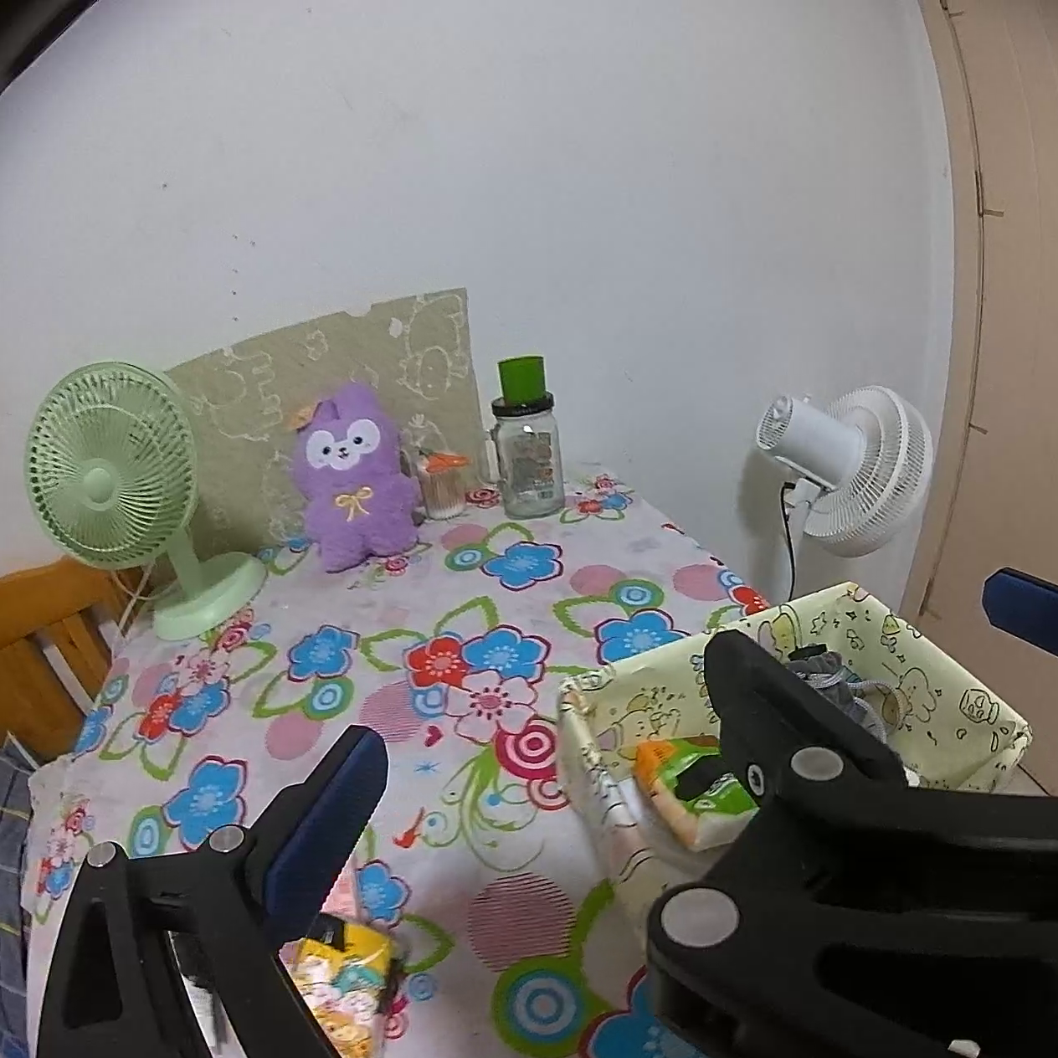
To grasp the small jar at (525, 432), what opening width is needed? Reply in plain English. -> 7.3 centimetres or so.
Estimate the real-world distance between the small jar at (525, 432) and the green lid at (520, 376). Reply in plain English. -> 6.4 centimetres or so.
